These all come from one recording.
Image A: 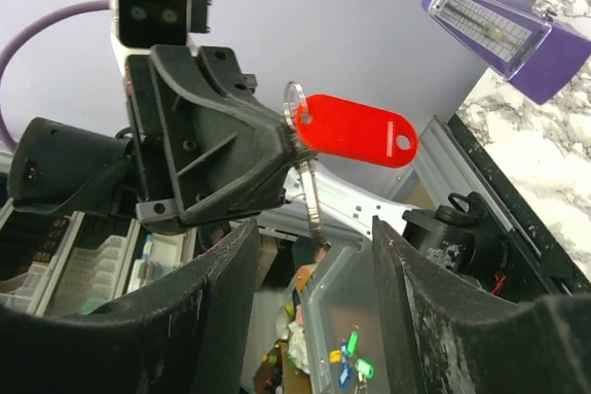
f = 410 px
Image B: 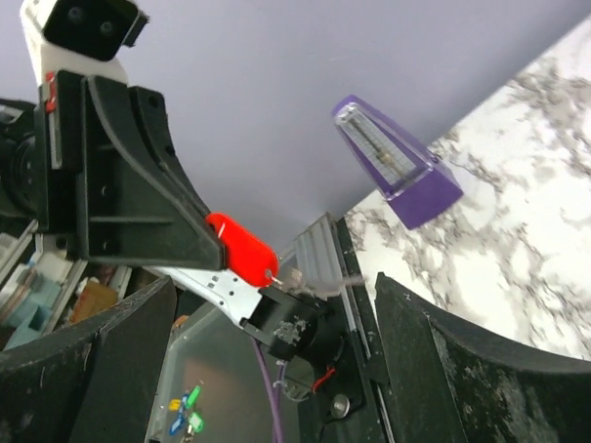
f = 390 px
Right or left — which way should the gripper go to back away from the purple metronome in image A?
left
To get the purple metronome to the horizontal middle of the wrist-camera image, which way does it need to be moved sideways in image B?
left
